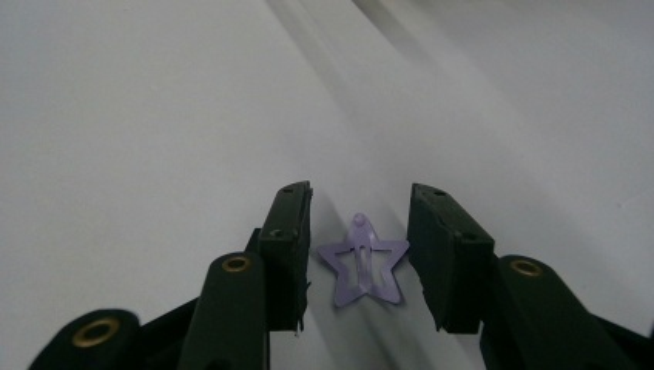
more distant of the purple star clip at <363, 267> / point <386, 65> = point <386, 65>
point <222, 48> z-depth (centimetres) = 15
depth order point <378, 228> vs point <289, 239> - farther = point <378, 228>
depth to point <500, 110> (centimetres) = 14
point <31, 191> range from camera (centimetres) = 12
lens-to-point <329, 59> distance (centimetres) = 15
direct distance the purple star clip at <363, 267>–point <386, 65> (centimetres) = 9
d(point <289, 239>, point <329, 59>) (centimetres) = 10
